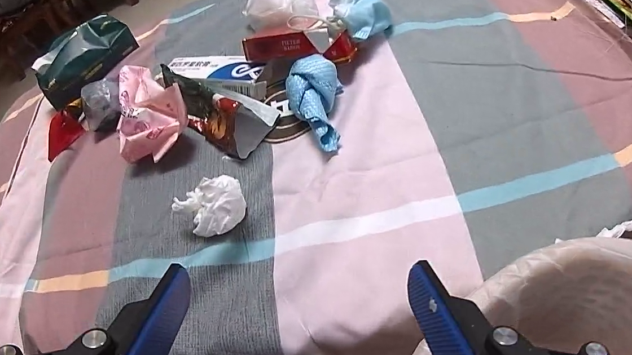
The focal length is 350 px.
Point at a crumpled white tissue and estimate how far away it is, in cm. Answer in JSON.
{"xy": [213, 205], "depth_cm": 21.6}
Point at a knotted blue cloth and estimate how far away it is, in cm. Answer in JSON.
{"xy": [316, 98], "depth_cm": 26.9}
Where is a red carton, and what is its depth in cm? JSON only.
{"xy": [282, 45], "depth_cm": 30.1}
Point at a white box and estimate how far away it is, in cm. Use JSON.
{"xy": [216, 71], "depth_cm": 33.1}
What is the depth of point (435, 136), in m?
0.253
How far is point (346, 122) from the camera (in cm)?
28.0
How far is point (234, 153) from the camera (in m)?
0.279
